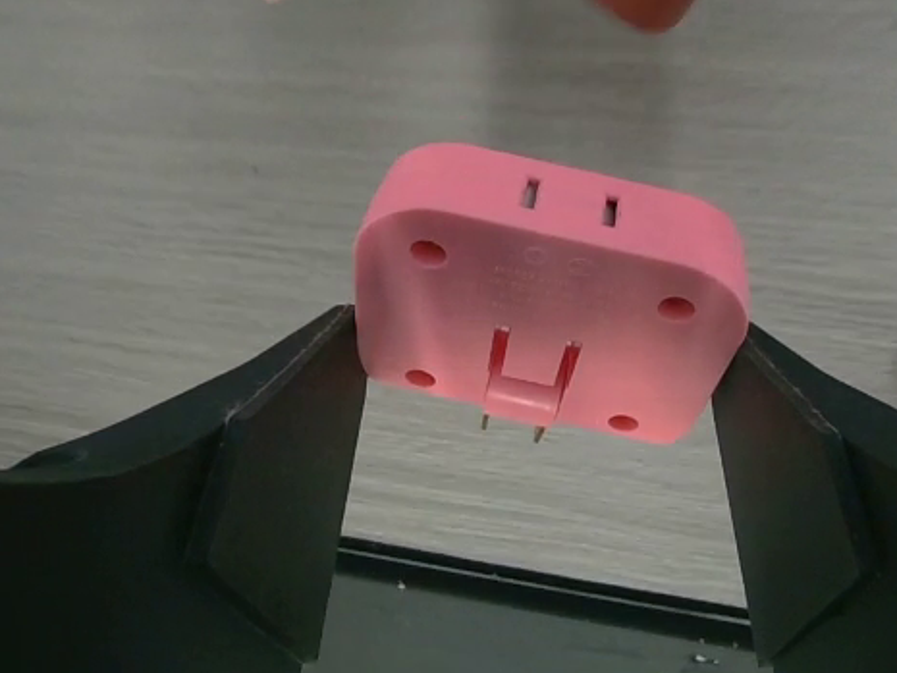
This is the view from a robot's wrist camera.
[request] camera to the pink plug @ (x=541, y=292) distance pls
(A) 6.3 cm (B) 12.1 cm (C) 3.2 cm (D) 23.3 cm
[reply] (B) 12.1 cm
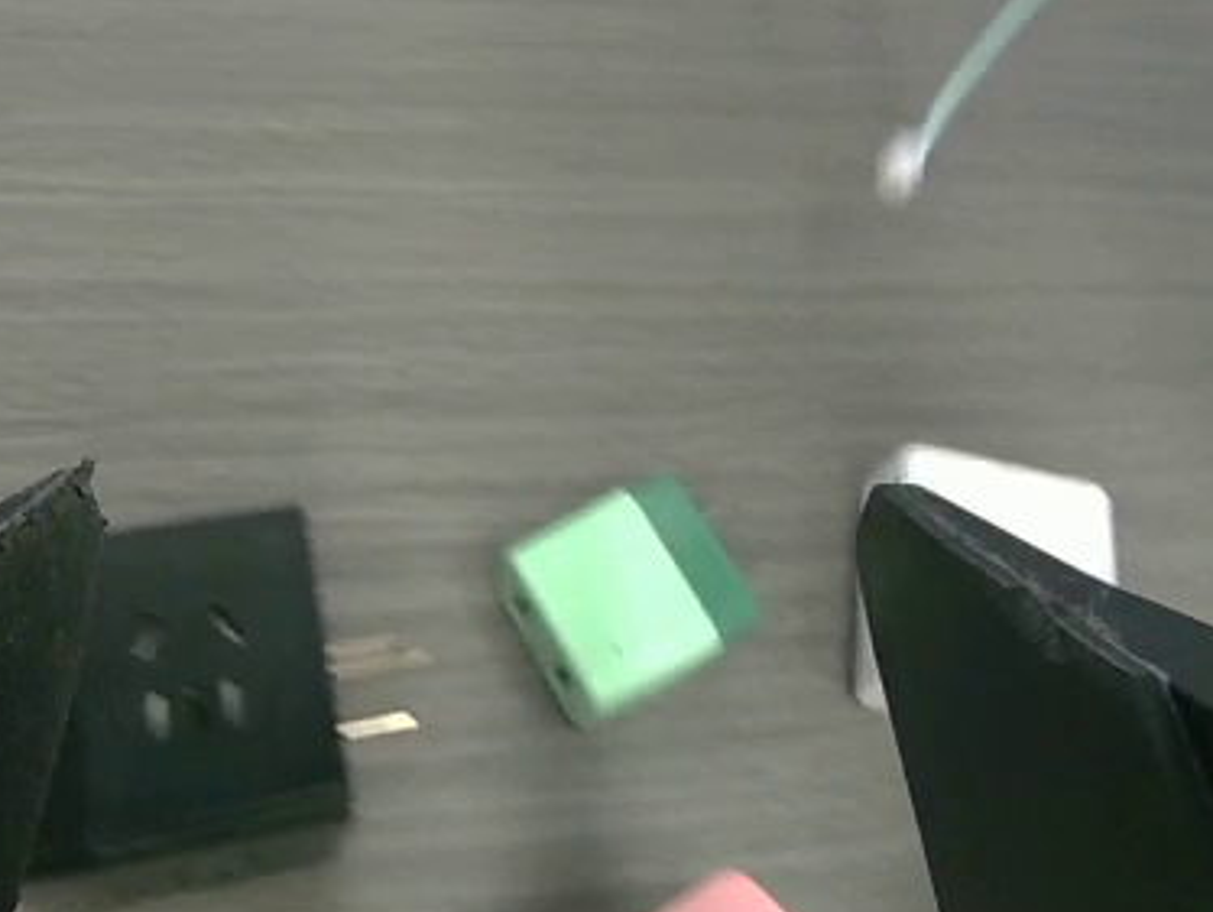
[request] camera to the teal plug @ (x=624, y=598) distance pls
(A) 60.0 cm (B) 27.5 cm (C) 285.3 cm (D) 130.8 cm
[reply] (B) 27.5 cm
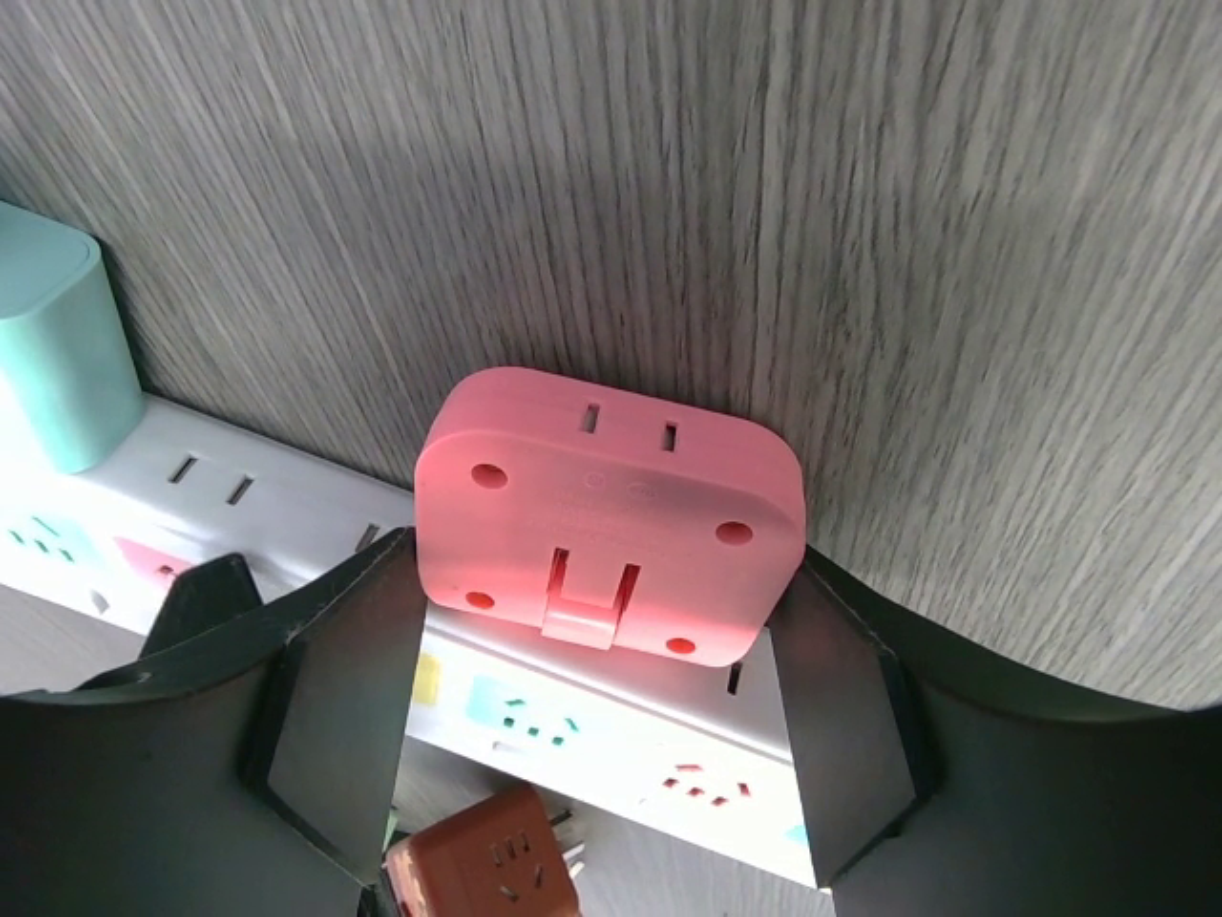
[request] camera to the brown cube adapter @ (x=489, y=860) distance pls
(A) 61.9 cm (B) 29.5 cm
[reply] (B) 29.5 cm
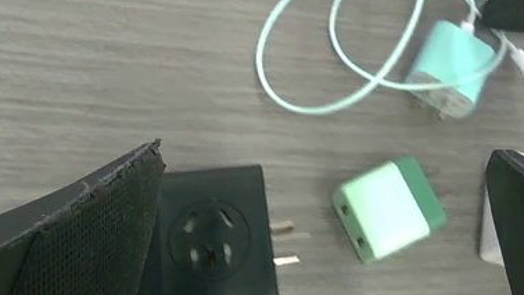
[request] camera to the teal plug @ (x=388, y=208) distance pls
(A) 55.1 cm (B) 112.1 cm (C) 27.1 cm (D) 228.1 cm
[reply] (C) 27.1 cm
